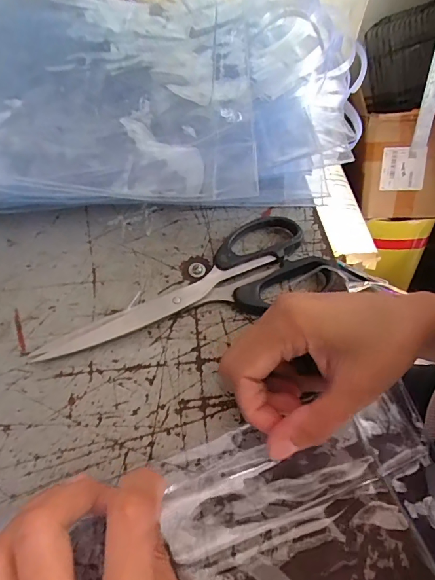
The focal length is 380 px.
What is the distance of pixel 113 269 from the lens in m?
0.273

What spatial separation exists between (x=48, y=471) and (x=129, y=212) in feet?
0.613

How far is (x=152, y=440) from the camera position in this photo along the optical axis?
21.0 centimetres

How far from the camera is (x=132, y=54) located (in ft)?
1.209

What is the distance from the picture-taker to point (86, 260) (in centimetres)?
27.7

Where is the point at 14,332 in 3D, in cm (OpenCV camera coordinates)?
(-13.0, 2.7, 24.6)

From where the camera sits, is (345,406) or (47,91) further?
(47,91)

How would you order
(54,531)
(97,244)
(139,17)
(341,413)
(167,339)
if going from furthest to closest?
(139,17) → (97,244) → (167,339) → (341,413) → (54,531)

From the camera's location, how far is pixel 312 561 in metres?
0.182

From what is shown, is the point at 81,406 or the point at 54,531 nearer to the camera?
the point at 54,531

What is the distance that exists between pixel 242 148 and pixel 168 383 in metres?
0.170

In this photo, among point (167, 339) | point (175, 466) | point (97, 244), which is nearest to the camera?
point (175, 466)

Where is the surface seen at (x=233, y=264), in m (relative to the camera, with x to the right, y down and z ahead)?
(0.011, -0.018, 0.265)

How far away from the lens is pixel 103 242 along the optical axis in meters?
0.288

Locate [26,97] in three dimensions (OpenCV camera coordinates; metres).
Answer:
(-0.153, -0.155, 0.308)

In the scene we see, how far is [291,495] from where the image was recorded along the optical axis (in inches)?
7.73

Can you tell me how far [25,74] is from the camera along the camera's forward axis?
329 mm

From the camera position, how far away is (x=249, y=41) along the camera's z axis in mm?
355

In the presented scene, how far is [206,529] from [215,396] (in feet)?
0.216

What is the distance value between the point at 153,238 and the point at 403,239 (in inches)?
36.18

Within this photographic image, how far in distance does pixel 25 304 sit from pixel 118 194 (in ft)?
0.329

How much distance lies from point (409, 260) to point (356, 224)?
27.9cm

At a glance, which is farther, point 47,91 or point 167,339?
point 47,91
